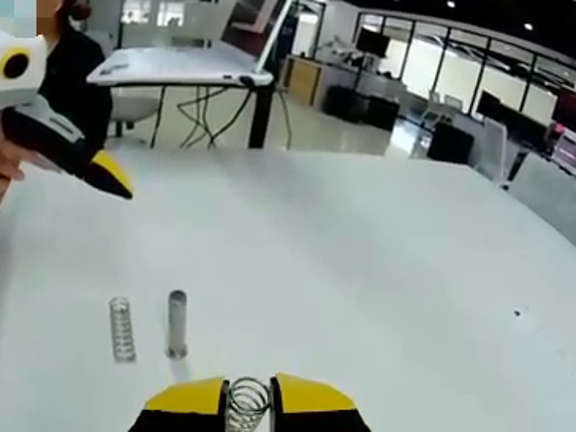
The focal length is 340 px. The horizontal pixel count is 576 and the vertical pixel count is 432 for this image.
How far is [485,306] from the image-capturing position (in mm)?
368

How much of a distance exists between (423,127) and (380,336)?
215.59 inches

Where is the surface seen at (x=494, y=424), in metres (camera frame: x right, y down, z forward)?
(0.193, 0.177, 0.212)

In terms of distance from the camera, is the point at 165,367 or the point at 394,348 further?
the point at 394,348

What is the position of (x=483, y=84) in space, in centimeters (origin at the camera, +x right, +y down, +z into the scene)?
(339.0, -222.4, 469.1)

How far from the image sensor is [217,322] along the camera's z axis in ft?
0.844

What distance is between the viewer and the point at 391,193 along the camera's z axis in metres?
0.615

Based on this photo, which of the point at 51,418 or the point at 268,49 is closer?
the point at 51,418

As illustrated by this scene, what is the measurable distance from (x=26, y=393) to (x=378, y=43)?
528.9 centimetres

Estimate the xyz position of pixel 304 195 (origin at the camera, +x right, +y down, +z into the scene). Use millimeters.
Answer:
(26, -31, 510)

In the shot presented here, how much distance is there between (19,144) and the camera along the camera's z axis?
18.9 cm

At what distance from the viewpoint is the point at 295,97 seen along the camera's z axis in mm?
5327

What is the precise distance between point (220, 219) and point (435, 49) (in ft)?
20.564

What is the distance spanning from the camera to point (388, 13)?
5365mm

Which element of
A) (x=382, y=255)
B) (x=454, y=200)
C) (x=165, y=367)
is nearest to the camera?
(x=165, y=367)

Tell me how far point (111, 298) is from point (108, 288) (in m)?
0.013

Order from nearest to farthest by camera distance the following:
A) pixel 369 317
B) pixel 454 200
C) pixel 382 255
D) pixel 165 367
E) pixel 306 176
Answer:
1. pixel 165 367
2. pixel 369 317
3. pixel 382 255
4. pixel 306 176
5. pixel 454 200

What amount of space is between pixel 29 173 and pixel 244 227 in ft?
1.118

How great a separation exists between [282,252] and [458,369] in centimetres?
22.5

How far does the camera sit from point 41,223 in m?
0.299

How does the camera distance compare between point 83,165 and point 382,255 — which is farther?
point 382,255

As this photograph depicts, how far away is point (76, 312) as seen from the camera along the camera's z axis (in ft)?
0.724

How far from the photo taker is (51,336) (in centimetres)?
19.3
